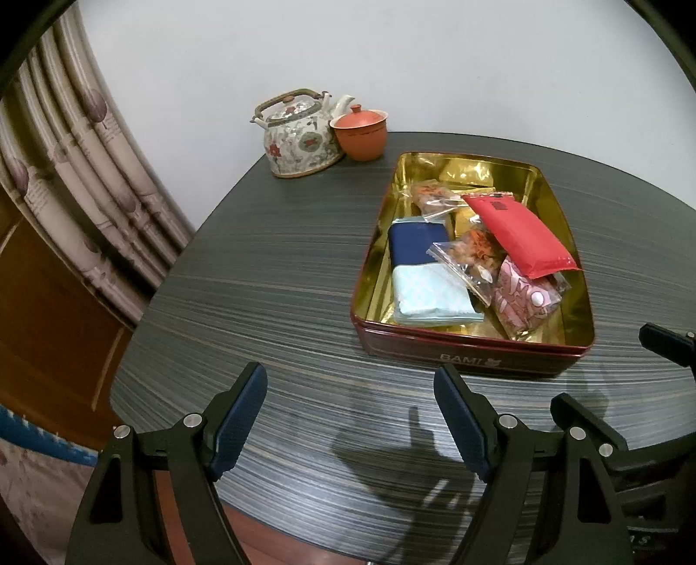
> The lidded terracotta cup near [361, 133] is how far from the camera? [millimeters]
approx. 341 millimeters
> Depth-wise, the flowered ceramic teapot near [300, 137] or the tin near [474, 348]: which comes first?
the tin
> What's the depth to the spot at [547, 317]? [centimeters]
approx. 14.9 centimeters
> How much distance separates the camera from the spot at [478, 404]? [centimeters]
approx. 8.0 centimeters
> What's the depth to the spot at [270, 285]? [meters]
approx. 0.275 meters
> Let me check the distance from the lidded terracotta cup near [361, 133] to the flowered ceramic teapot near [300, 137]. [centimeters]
approx. 9.2 centimeters
